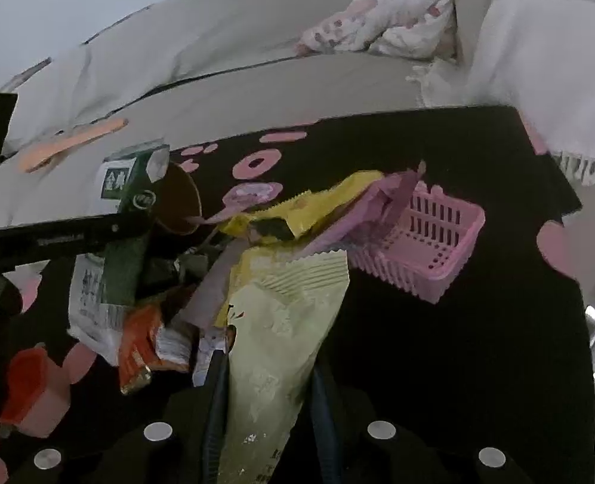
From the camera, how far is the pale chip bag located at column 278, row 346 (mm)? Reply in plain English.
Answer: From where the picture was taken, the pale chip bag located at column 278, row 346 is about 109 mm away.
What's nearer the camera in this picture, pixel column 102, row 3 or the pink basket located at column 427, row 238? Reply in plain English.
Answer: Of the pink basket located at column 427, row 238 and pixel column 102, row 3, the one nearer the lens is the pink basket located at column 427, row 238.
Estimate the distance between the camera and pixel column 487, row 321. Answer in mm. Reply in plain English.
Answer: Pixel column 487, row 321 appears at a camera distance of 172 mm.
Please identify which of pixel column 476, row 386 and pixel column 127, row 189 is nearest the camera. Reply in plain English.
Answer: Checking pixel column 476, row 386 against pixel column 127, row 189, the one with less depth is pixel column 476, row 386.
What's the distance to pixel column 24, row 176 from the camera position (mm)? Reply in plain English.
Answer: The distance between the camera and pixel column 24, row 176 comes out to 920 mm.
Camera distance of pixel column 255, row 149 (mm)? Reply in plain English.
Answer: In this image, the depth of pixel column 255, row 149 is roughly 424 mm.
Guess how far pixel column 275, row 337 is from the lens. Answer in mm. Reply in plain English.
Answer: The distance from the camera to pixel column 275, row 337 is 111 mm.
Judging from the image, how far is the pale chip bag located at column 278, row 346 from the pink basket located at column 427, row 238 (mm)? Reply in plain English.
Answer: The distance from the pale chip bag located at column 278, row 346 to the pink basket located at column 427, row 238 is 152 mm.
